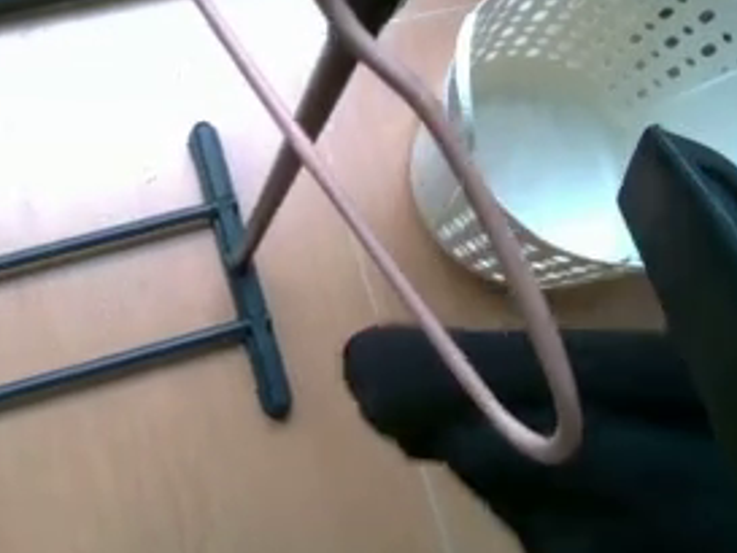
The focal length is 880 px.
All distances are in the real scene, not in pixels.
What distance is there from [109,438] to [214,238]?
0.296 meters

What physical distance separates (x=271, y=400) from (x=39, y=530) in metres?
0.331

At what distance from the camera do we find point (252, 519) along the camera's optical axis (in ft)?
3.734

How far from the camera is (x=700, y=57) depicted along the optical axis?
3.676 ft

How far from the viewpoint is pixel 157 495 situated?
111.5 centimetres

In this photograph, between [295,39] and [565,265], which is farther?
[295,39]

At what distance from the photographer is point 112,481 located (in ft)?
3.622

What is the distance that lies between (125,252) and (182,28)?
1.111ft

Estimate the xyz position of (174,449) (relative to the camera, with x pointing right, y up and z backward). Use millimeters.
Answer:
(-252, -221, -1130)

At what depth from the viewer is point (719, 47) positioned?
109.4 cm

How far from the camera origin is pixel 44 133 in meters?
1.154

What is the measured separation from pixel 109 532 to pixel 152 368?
21.0cm

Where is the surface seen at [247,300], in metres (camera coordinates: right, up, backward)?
(-0.164, -0.031, -1.163)

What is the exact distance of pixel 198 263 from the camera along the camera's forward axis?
1176 mm

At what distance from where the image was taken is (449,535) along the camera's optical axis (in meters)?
1.196

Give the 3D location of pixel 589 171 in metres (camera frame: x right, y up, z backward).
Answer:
(0.308, 0.152, -1.296)

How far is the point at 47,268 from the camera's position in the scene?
112.7 cm

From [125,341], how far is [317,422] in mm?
275

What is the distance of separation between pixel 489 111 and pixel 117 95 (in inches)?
20.82
